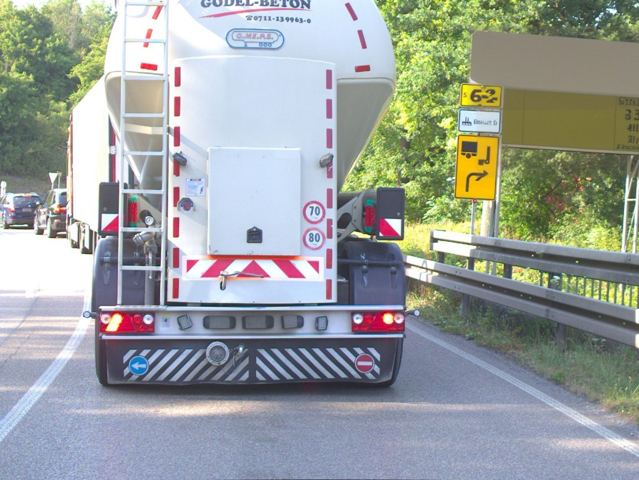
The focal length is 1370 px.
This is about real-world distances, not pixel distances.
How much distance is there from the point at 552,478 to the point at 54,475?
2.82 m

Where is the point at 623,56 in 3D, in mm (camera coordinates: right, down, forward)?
(4773, -2866, 21502)

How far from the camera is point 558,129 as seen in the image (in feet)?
70.4

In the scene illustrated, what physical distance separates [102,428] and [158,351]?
151cm

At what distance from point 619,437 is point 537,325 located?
579cm

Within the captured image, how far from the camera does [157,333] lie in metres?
10.7

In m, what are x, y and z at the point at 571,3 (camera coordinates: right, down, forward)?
(5.05, -4.70, 27.41)

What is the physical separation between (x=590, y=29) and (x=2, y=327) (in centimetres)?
1455

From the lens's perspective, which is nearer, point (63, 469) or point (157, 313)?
point (63, 469)

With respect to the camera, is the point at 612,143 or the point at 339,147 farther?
the point at 612,143

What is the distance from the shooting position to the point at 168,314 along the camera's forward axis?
10704 mm

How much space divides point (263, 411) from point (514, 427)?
6.16 feet

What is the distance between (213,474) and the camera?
7.78m

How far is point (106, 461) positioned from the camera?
8.14 m

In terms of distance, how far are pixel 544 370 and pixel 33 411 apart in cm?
500

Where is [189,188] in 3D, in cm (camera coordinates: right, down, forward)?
(-103, -41, 1088)

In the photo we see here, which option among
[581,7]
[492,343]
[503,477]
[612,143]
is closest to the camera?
[503,477]

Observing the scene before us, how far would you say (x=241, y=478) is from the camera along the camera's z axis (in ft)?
25.2

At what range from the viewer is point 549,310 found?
13.9m

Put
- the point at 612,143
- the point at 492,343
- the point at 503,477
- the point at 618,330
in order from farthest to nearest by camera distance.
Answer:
the point at 612,143, the point at 492,343, the point at 618,330, the point at 503,477

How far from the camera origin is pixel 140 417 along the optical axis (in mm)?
9891

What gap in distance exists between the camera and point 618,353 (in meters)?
13.2

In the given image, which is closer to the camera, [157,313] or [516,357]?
[157,313]
